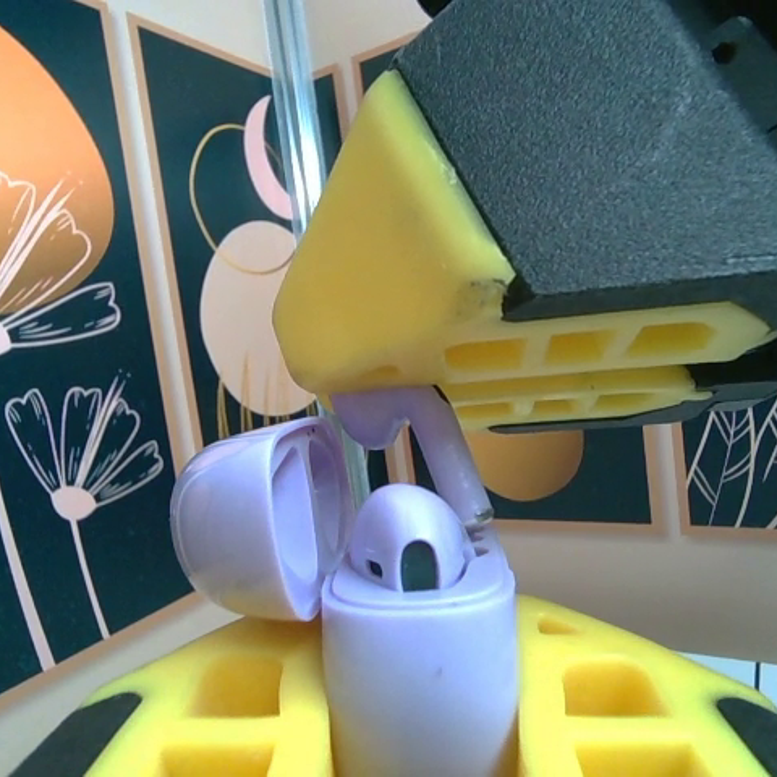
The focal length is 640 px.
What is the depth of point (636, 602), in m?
0.749
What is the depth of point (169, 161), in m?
0.701
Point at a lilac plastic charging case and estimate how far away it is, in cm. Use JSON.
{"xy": [420, 664], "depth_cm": 6.2}
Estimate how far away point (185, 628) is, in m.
0.680
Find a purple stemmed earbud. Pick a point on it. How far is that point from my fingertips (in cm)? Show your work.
Where the fingertips would meet: pixel (428, 625), depth ≈ 9.4 cm
Purple stemmed earbud: pixel (410, 549), depth ≈ 7.0 cm
Forward = object depth - fingertip depth = 7.0 - 9.4 = -2.4 cm
Right of the fingertips ≈ -0.2 cm
Down from the fingertips ≈ -1.7 cm
Total distance = √(forward² + right² + down²) = √((-2.4)² + (-0.2)² + (-1.7)²) = 2.9 cm
